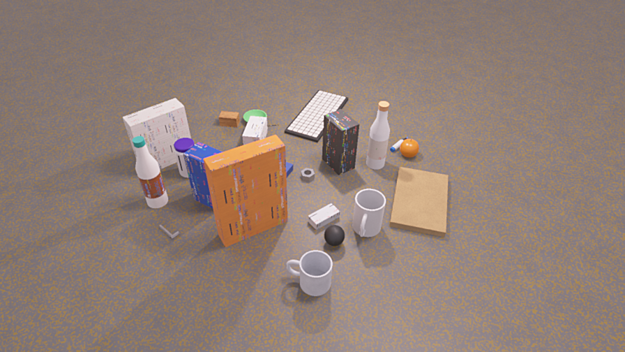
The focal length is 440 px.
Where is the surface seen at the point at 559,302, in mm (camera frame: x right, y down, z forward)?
(604, 310, 1073)

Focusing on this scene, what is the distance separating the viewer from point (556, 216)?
128.3cm

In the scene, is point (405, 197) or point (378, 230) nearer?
point (378, 230)

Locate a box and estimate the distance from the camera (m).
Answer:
[340, 141], 1.314 m

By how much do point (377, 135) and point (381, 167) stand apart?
0.460 feet

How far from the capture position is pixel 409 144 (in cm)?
143.6

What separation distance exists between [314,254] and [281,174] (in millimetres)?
219

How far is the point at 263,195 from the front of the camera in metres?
1.137

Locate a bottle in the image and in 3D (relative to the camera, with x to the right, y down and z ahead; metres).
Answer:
(149, 175), at (-0.446, -0.001, 1.201)

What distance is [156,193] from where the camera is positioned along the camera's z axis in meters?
1.250

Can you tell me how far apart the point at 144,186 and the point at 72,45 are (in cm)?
121.7

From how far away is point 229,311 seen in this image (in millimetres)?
1043

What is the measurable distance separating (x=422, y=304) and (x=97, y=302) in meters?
0.784

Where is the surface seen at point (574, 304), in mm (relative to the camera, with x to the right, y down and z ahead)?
(640, 313, 1070)

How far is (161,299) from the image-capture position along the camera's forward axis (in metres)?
1.063

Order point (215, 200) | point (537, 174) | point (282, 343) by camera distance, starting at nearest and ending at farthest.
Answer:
point (282, 343) → point (215, 200) → point (537, 174)

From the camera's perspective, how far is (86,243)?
3.889 feet

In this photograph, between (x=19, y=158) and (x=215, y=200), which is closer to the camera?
(x=215, y=200)

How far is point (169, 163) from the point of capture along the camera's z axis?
1420 millimetres

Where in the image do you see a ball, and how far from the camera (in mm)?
(334, 235), 1154 mm
